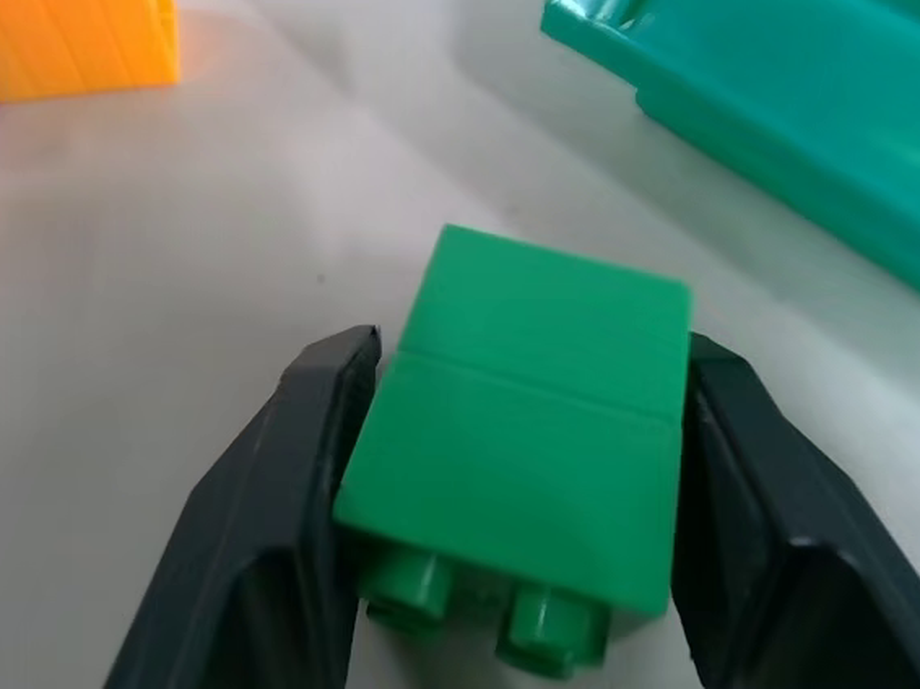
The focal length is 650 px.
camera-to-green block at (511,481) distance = 6.6 centimeters
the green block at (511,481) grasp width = 3.4 centimeters
